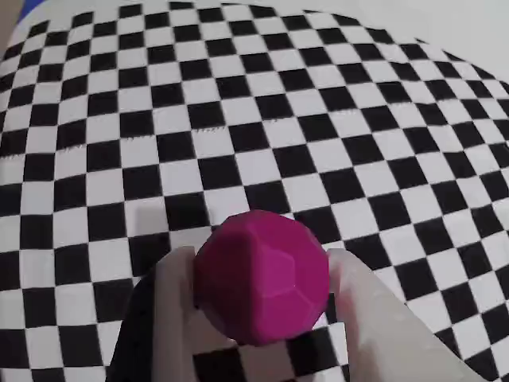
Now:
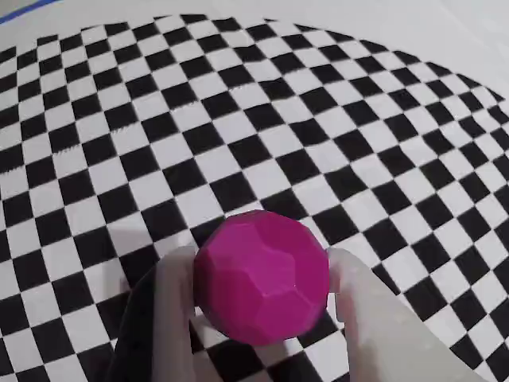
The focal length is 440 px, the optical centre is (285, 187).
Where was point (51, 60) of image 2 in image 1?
[187, 27]
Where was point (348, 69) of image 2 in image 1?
[492, 108]
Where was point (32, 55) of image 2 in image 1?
[162, 17]
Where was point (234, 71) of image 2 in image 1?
[391, 86]
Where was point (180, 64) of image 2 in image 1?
[336, 65]
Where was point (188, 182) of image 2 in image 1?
[347, 193]
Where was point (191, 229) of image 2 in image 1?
[348, 244]
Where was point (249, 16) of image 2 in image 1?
[401, 32]
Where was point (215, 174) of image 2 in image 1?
[375, 190]
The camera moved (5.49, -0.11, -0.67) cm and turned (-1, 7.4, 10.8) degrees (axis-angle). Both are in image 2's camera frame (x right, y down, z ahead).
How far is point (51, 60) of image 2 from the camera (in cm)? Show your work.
Same point in image 1: (187, 27)
Lens distortion: too large to triangulate
Depth by eye ≈ 27.5 cm
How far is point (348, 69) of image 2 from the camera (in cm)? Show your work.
Same point in image 1: (492, 108)
Lens distortion: too large to triangulate
Depth by eye ≈ 30.5 cm
